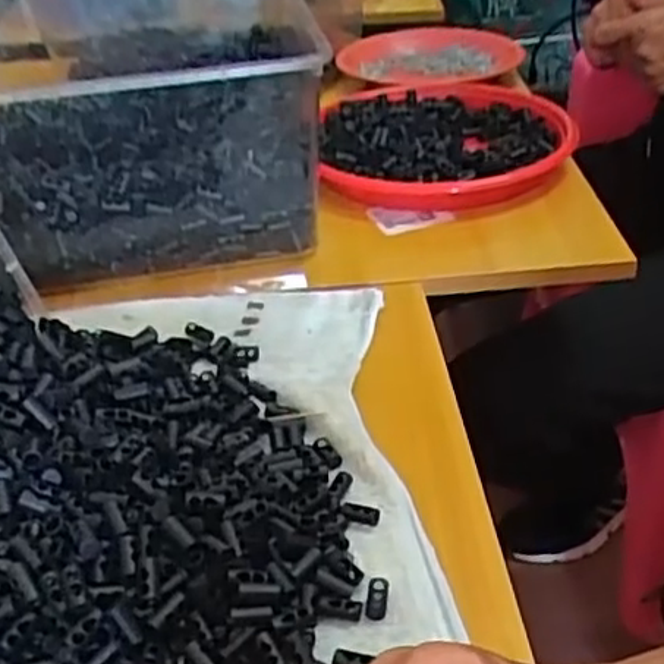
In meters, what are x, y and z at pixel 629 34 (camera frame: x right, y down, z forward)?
(0.257, -0.255, 0.780)

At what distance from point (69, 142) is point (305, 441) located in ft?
1.439

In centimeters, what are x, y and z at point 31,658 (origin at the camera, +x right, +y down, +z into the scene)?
(-12.1, 13.2, 36.2)

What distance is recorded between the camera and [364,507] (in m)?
0.430

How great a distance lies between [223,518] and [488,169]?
41.4cm

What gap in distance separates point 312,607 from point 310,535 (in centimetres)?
3.7

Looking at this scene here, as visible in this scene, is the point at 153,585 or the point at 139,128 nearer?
the point at 153,585

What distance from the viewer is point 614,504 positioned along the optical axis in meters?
1.015

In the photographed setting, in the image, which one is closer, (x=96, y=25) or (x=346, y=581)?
(x=346, y=581)

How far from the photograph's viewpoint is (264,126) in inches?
26.26

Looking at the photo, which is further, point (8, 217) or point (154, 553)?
point (8, 217)

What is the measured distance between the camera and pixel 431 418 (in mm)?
666

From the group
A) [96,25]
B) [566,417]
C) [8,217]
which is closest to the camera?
[8,217]

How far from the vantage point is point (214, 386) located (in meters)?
0.521

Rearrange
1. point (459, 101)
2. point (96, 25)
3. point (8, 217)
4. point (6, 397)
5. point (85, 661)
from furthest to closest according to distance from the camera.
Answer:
point (96, 25), point (459, 101), point (8, 217), point (6, 397), point (85, 661)

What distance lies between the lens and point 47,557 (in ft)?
1.252

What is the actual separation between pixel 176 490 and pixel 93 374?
10.6cm

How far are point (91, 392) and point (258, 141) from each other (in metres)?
0.253

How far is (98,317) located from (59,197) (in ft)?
0.307

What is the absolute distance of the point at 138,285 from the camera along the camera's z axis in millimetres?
638

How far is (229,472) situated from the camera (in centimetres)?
45.5

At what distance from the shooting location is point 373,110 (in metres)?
0.827

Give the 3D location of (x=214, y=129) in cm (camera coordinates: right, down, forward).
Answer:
(-8.6, -15.0, 70.4)
